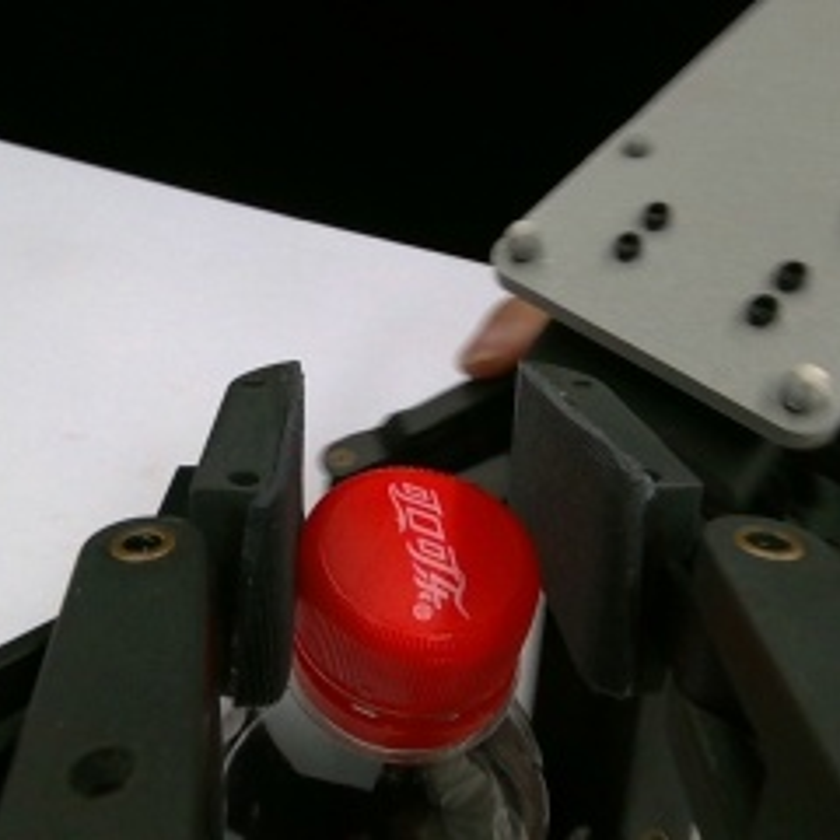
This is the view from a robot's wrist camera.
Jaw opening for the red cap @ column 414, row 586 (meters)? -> Maybe 0.029 meters.
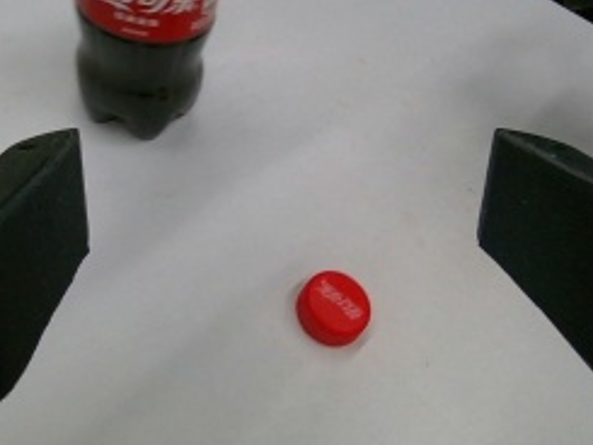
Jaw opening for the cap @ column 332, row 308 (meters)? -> Maybe 0.030 meters.
